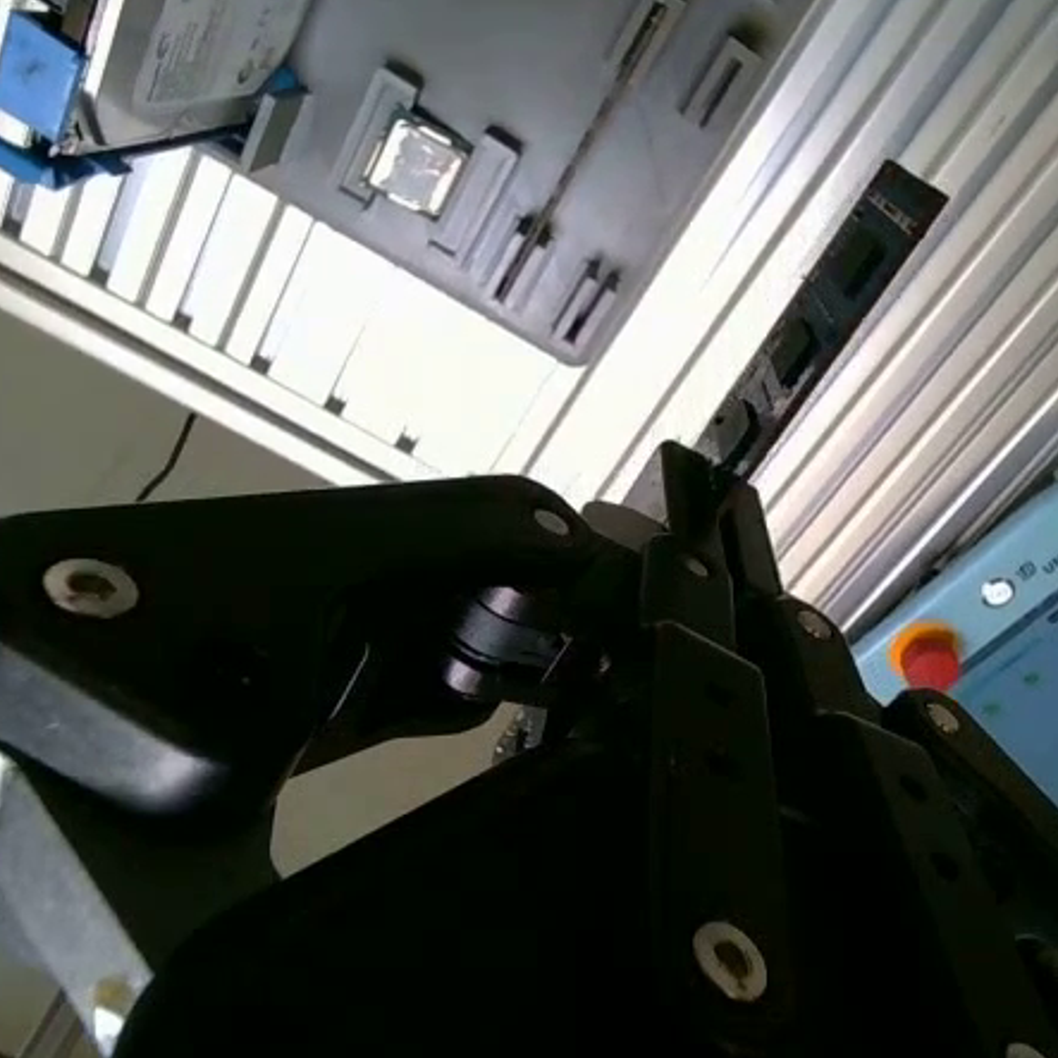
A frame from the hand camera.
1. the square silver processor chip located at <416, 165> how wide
3.2 cm.
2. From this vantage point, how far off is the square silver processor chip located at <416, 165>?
39.8 cm.
